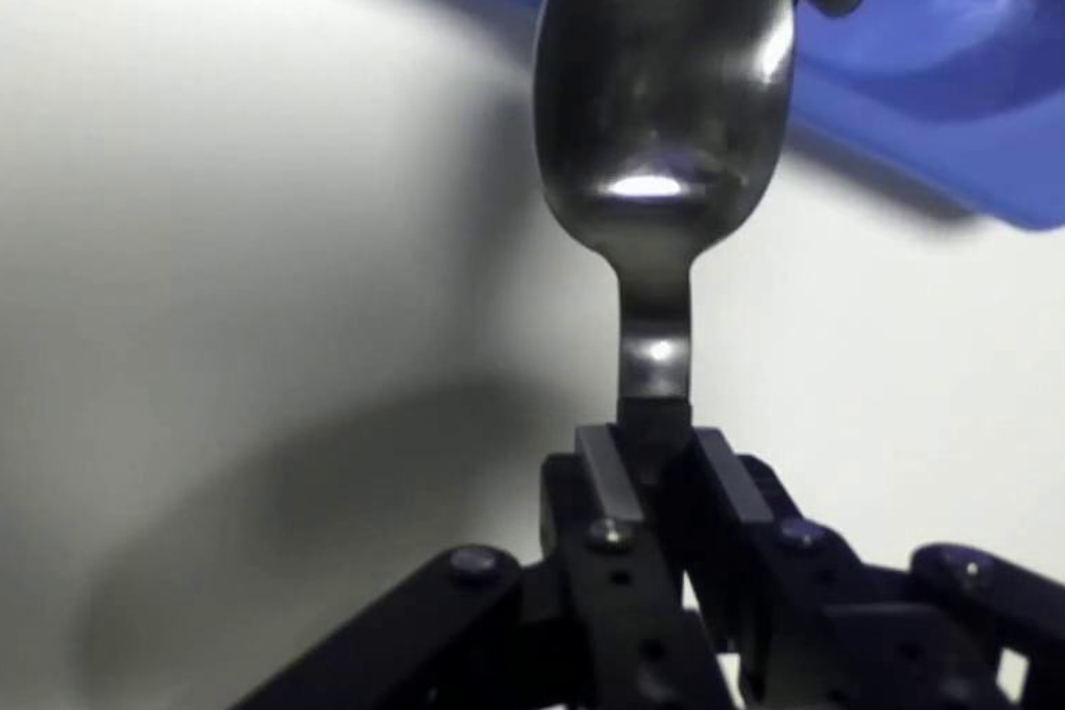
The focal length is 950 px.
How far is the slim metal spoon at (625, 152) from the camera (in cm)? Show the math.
True size ~ 4.0 cm
Edge pixels: (537, 150), (778, 156)
Apparent size = sqrt((778 - 537)**2 + (156 - 150)**2) = 241 px
Depth = focal length * true size / apparent size = 950 * 4.0 / 241 = 15.8 cm
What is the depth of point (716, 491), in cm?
13.8
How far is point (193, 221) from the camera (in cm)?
24.9
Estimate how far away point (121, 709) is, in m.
0.313
